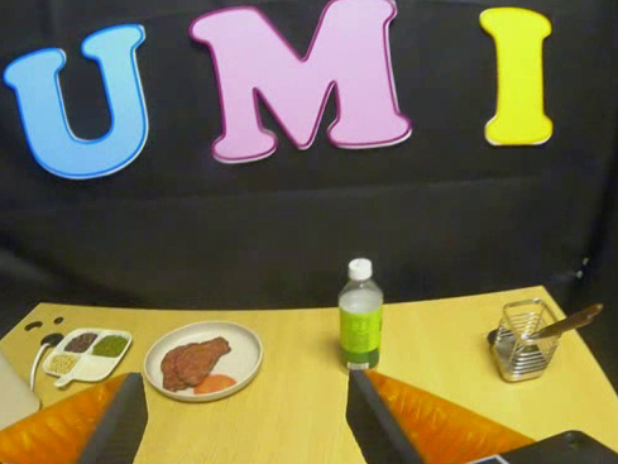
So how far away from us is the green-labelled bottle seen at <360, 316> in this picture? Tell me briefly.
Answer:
The depth is 55.3 cm.
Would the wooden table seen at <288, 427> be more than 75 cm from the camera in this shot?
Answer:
no
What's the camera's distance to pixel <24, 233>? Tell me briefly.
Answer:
81.2 cm.
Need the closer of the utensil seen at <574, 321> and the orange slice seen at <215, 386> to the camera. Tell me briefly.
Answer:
The utensil is closer.
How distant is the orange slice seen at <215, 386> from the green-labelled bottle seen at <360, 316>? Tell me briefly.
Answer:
approx 26.0 cm
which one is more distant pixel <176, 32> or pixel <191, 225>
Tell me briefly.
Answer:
Pixel <191, 225> is the farther one.
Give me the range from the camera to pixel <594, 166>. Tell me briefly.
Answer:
I'd estimate 74.4 cm.
